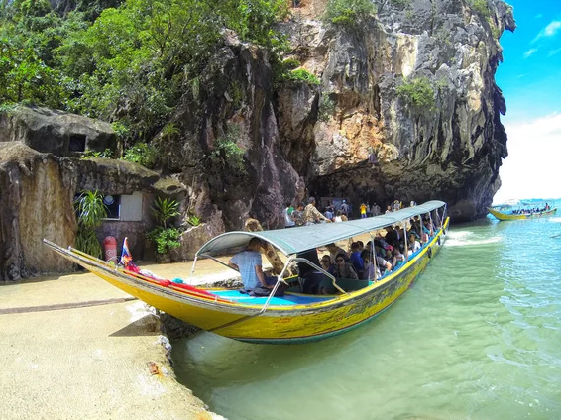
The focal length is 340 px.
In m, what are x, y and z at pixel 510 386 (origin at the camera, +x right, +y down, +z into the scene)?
(3.06, 2.35, 4.56)

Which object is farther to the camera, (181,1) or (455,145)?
(455,145)

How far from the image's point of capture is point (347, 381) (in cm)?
469

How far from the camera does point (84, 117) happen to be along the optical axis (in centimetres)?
1109

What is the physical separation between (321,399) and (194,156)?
29.5 feet

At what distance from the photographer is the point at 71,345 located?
4.09 meters

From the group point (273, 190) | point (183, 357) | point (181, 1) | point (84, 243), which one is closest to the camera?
point (183, 357)

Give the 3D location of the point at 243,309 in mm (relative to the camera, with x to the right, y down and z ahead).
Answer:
(-490, 1313, 4518)

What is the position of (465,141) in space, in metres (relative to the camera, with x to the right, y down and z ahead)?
(14.15, -5.26, 26.48)

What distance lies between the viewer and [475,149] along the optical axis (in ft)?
92.8

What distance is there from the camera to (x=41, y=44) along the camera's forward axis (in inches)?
748

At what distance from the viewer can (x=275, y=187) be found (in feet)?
47.3

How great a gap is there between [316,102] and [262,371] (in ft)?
49.4

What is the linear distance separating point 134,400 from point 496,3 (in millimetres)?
43228

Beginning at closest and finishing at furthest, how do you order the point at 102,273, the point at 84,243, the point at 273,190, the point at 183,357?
the point at 102,273 → the point at 183,357 → the point at 84,243 → the point at 273,190

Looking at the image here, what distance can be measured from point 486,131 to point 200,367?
105 feet

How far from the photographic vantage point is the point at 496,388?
14.8 ft

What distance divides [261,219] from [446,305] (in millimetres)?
7645

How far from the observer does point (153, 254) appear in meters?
10.3

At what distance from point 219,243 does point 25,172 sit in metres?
4.85

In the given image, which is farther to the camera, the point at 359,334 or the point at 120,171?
the point at 120,171

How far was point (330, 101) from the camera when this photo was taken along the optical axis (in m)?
22.4

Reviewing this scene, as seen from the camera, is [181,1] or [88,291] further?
[181,1]
